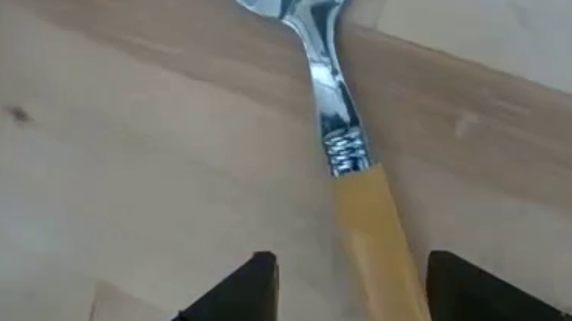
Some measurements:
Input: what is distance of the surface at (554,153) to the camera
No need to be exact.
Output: 5 inches
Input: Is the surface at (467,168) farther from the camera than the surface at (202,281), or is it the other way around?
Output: The surface at (202,281)
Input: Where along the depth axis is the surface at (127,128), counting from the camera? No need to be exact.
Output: 6 inches
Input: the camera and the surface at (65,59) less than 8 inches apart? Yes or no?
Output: Yes
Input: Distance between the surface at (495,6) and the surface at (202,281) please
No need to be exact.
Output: 4 inches
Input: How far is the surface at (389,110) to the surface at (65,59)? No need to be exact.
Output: 4 inches
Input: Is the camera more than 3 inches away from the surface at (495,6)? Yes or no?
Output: Yes
